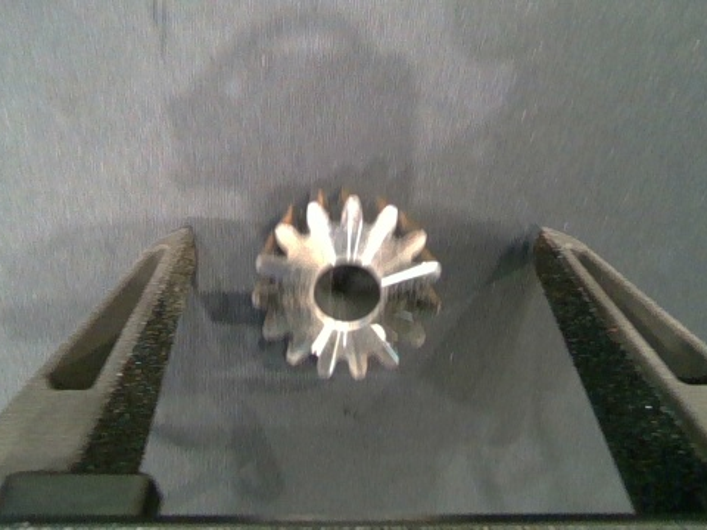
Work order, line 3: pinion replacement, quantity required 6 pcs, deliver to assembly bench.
Roughly how far is the smaller gear at pixel (x=349, y=287) from the surface at (x=208, y=106) in the actual scene? -> The direct distance between the smaller gear at pixel (x=349, y=287) and the surface at (x=208, y=106) works out to 6 cm.
Estimate how far from the lens the surface at (x=136, y=122) is. -> The distance from the camera to the surface at (x=136, y=122) is 12 cm.
How far does the surface at (x=324, y=140) lie from the point of view of this shot? -> The camera is separated from the surface at (x=324, y=140) by 12 cm.
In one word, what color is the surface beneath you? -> Gray
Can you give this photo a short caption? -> Metal gear between gripper fingers
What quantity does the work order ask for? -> 6 pcs
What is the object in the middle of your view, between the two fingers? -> It is a shiny metal bevel gear with a round hole through its center.
The smaller gear at pixel (x=349, y=287) — depth? -> In this image, the depth of the smaller gear at pixel (x=349, y=287) is roughly 11 cm.
